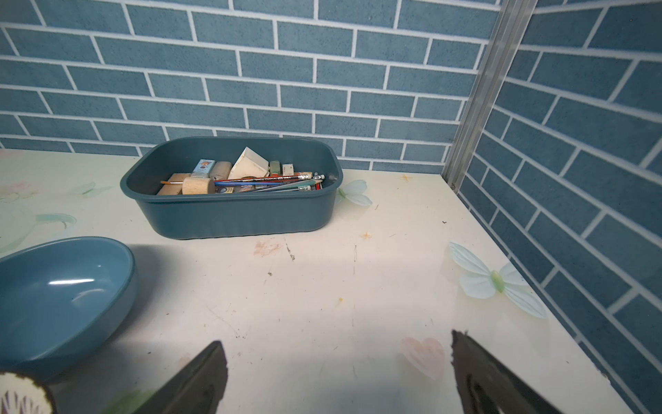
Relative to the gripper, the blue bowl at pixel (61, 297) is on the left.
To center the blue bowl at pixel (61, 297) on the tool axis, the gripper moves 24cm to the left and 6cm down.
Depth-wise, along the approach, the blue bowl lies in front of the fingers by 9cm.
